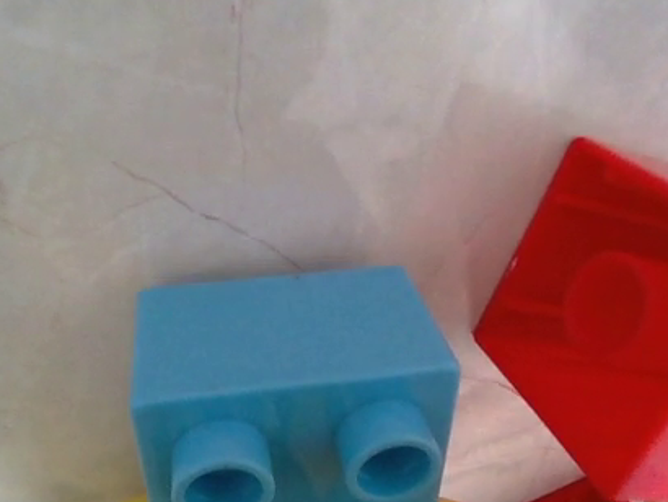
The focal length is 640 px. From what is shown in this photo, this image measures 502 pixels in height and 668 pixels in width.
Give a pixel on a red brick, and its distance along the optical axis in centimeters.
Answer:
(646, 343), 6.9 centimeters

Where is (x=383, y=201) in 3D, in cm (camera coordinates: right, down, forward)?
(0.6, -0.6, 8.0)

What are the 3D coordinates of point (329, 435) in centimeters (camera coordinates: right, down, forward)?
(0.0, 1.8, 6.3)

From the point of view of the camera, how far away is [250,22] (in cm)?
6.6

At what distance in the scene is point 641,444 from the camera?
0.219 ft

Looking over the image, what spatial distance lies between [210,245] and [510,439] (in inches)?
2.54

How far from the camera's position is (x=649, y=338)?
0.225ft

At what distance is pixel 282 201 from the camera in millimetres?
76

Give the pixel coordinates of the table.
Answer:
(26, 145)

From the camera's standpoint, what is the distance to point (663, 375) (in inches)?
2.60

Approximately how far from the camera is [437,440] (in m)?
0.07

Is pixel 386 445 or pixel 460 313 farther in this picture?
pixel 460 313

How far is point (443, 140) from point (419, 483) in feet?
0.13

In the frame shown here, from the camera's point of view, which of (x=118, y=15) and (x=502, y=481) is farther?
(x=502, y=481)

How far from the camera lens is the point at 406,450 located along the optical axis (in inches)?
2.58

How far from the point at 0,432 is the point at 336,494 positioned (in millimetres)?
45

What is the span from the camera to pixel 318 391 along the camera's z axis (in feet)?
0.20

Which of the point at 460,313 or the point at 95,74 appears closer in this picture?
the point at 95,74

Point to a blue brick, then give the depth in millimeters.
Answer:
(292, 390), 59 millimeters
